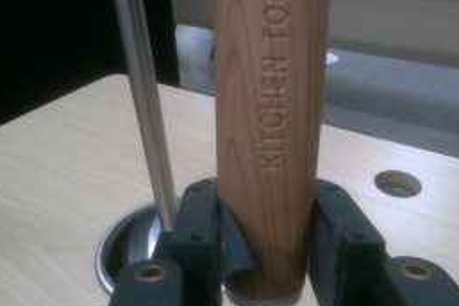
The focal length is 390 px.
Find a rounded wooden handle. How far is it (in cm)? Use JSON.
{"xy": [272, 0], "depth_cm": 7.7}
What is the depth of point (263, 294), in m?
0.10
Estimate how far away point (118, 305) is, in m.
0.06
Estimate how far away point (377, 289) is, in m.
0.07
